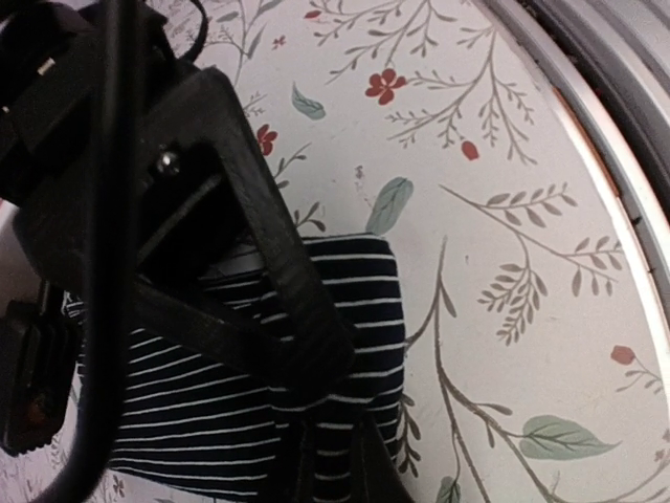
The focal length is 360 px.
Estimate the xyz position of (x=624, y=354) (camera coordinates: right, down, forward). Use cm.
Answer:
(9.0, 3.3, 8.1)

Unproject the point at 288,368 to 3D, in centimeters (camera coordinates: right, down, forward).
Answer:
(-1.0, 2.8, 7.9)

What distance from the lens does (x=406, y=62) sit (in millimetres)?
140

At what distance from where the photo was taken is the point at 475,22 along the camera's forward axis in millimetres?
131

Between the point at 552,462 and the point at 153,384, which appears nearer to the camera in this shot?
the point at 552,462

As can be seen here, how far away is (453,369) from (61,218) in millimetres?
117

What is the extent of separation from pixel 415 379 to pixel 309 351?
0.154 feet

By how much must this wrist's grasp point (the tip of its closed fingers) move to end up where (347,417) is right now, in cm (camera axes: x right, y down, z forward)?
(0.4, 0.1, 0.8)

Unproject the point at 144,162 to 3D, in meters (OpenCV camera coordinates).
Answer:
(-0.043, -0.019, 0.073)

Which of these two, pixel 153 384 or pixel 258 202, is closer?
pixel 258 202

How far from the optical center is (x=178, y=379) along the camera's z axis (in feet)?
0.456

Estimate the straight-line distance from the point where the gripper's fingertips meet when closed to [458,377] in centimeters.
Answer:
4.2

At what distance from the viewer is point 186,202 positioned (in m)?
0.087

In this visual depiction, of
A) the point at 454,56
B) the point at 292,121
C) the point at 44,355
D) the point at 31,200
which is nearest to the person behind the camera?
the point at 31,200

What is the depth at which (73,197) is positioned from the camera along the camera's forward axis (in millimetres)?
67

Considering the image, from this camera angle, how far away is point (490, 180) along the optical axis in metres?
0.114

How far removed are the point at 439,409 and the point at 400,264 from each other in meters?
0.050

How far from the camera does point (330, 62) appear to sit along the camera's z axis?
0.520 ft

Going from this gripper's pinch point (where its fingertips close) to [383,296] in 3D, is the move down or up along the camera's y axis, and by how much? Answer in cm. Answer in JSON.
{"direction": "up", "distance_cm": 3.5}

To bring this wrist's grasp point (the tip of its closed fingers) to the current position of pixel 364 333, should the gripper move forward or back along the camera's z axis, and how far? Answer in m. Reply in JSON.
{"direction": "forward", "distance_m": 0.019}

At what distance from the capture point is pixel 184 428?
0.432ft

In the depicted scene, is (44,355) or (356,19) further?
(356,19)

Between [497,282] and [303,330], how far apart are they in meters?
0.065

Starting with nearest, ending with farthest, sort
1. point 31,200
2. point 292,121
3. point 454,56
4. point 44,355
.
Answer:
point 31,200
point 44,355
point 454,56
point 292,121

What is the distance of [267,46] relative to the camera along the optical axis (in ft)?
0.602

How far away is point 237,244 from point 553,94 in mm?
145

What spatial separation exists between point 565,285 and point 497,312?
2.4 centimetres
